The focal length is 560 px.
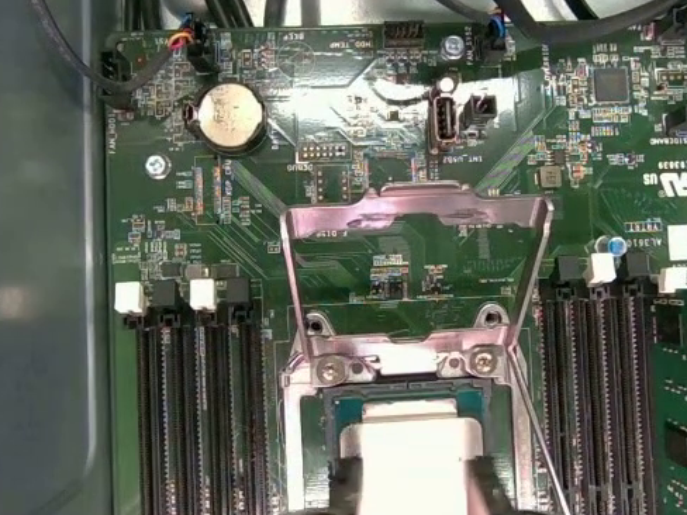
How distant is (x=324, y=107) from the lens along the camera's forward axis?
17.8 cm

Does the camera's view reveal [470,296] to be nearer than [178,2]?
Yes

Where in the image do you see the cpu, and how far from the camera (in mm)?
(414, 460), 163 mm

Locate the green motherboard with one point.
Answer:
[611, 200]

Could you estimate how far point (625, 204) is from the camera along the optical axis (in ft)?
0.573

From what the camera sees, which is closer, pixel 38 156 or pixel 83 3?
pixel 38 156

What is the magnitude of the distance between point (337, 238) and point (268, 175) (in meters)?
0.029

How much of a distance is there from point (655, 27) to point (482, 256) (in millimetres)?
97

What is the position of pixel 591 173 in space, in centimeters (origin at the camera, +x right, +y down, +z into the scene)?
(8.1, -2.7, 17.5)

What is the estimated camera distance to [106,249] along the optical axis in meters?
0.178

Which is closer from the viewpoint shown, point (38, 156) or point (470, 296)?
point (38, 156)

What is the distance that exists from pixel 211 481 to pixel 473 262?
104 millimetres

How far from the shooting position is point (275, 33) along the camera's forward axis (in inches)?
7.05

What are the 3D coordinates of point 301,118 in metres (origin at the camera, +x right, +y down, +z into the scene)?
(-0.013, -0.044, 0.178)

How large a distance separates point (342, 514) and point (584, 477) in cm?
9.5

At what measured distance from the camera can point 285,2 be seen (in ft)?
0.639

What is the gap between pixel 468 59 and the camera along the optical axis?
6.99 inches

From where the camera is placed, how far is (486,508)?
0.404 feet

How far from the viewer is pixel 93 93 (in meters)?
0.174
